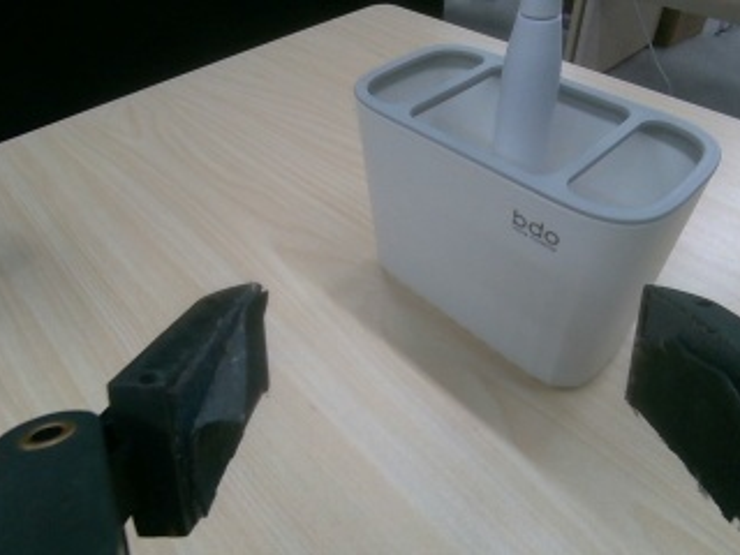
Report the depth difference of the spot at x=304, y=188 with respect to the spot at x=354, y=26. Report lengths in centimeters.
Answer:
Just about -19.9 cm.
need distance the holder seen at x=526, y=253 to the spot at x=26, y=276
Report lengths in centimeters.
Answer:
Looks like 30.9 cm.
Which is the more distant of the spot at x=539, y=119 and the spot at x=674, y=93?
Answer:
The spot at x=674, y=93 is farther.
